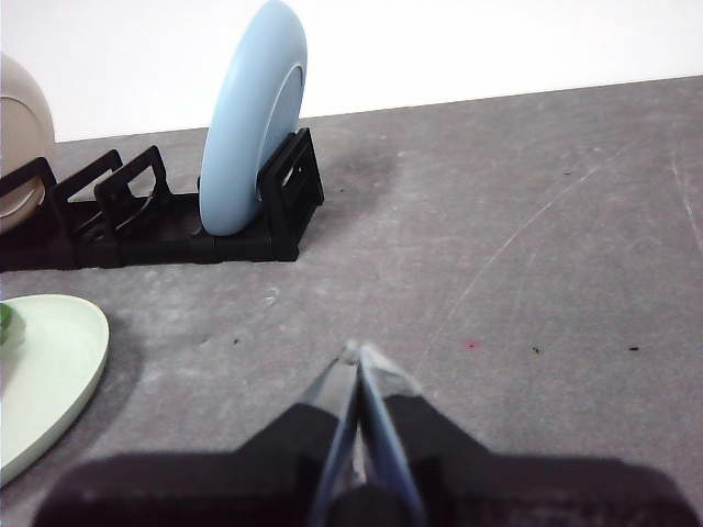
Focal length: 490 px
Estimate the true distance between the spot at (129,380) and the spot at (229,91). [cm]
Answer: around 20.0cm
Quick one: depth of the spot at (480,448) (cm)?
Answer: around 8.4cm
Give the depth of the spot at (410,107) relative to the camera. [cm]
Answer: around 74.1cm
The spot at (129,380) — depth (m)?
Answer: around 0.323m
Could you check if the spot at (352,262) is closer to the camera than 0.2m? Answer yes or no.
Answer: no
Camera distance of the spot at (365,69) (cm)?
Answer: around 73.1cm
